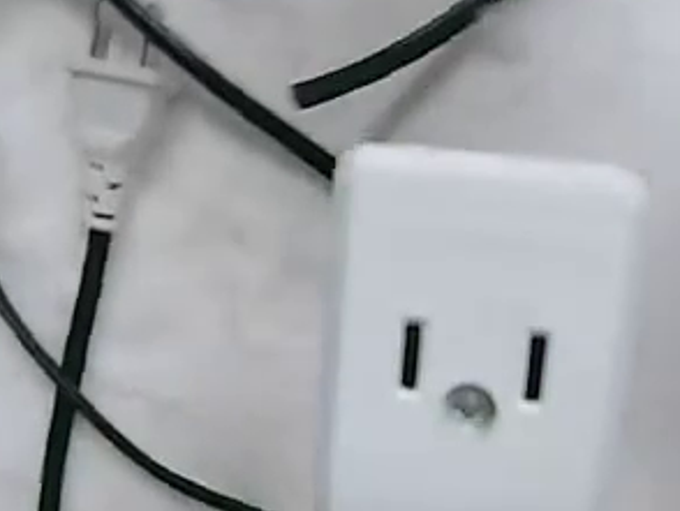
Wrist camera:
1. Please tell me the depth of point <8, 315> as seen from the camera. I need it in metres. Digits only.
0.257
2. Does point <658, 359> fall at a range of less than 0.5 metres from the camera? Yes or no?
yes
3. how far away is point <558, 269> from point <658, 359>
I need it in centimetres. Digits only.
12.9
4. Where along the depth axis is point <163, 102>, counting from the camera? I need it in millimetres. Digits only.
248
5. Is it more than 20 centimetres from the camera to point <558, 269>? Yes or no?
no
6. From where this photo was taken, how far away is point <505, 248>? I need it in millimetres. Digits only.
98
